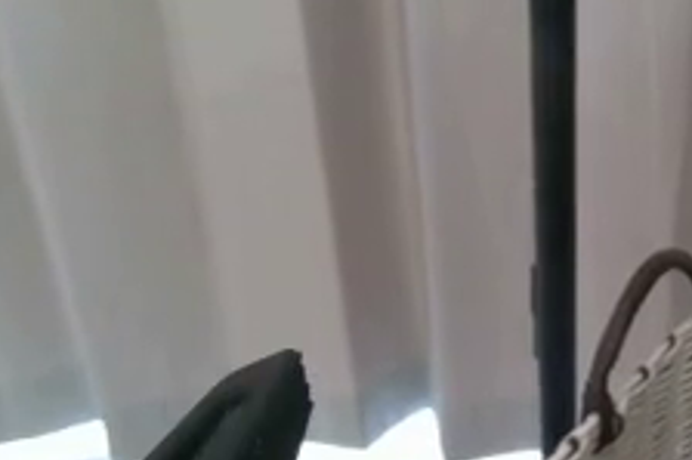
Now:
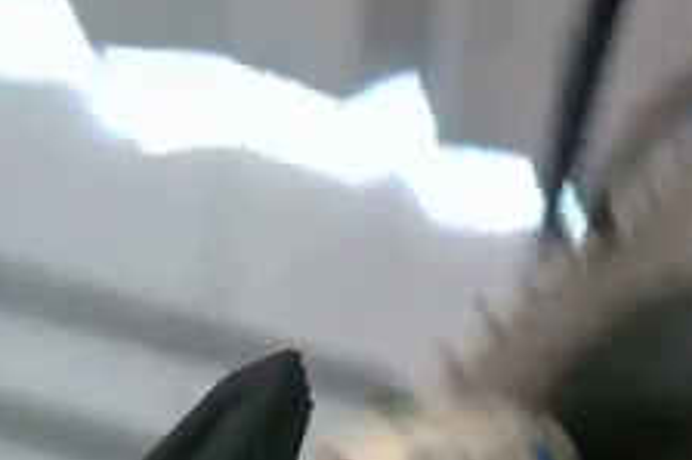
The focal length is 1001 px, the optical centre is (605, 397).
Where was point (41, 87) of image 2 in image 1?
out of view
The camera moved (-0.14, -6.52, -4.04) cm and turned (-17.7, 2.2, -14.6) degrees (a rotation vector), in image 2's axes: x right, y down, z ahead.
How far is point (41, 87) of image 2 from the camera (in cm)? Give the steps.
In image 1: out of view, so can't triangulate
Estimated depth ≈ 115.2 cm
